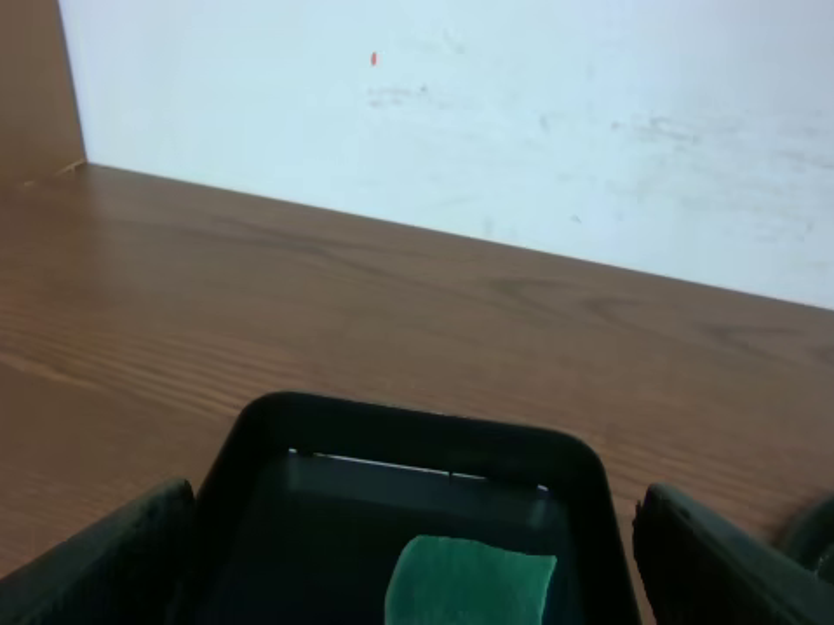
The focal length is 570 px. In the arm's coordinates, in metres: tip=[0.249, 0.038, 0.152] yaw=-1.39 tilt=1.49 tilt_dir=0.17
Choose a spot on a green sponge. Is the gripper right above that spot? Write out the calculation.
Green sponge: at (467, 582)
Going straight down, the gripper lands: below the picture
Offset right in the picture ~ 0.039 m
Offset up in the picture ~ 0.078 m
Picture right, in the arm's axes = (cos(yaw), sin(yaw)) = (cos(-1.39), sin(-1.39)) = (0.180, -0.984)
Picture up, in the arm's axes = (-sin(yaw), cos(yaw)) = (0.984, 0.180)
Move = offset right * picture right + offset up * picture up = 0.039 * (0.180, -0.984) + 0.078 * (0.984, 0.180) = (0.084, -0.024) m
New position = tip + move = (0.249, 0.038) + (0.084, -0.024) = (0.333, 0.014) m
Distance to move = sqrt(0.084**2 + (-0.024)**2) = 0.087 m
Lined up (within 0.02 m)? 0.087 >= 0.02, so no
